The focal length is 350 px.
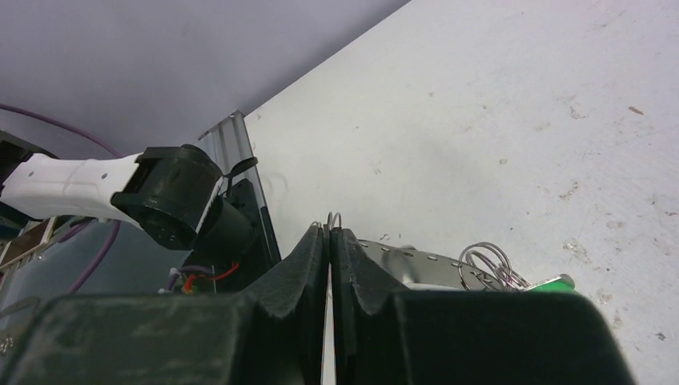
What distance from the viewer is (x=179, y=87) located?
21.86 inches

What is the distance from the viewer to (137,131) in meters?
0.583

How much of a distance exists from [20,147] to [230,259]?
0.289m

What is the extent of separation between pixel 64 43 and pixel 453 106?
519 millimetres

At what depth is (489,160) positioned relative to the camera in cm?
32.7

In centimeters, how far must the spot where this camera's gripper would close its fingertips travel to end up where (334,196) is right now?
24.5

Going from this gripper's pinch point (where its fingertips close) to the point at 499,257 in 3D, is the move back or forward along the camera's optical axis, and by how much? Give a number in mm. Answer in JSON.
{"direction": "forward", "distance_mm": 123}

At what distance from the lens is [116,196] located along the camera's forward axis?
0.311m

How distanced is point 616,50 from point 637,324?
0.262 m

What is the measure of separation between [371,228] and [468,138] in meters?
0.136

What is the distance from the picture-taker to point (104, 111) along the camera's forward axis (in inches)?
21.41

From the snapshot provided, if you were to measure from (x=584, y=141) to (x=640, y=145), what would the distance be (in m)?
0.037

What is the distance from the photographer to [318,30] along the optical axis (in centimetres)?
56.9

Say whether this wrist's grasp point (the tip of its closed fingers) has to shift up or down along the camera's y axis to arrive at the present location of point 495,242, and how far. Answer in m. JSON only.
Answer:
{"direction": "down", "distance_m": 0.023}

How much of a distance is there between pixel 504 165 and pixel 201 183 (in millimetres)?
280

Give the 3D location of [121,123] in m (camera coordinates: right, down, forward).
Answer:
(-0.353, -0.112, 0.563)

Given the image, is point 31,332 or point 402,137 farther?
point 402,137

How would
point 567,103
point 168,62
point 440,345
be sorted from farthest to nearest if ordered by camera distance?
point 168,62
point 567,103
point 440,345

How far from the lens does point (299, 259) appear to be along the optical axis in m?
0.103

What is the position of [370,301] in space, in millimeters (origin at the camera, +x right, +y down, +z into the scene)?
(7, 22, 70)

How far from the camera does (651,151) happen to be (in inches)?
10.44

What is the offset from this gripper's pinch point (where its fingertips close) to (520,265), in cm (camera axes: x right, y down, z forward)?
(14.2, 3.7, 11.3)

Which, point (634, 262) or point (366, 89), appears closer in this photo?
point (634, 262)

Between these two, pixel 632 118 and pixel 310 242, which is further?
pixel 632 118

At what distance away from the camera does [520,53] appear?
1.266 ft

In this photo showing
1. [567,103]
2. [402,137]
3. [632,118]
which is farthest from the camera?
[402,137]

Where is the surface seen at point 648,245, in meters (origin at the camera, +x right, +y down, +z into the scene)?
(0.210, 0.036, 0.232)
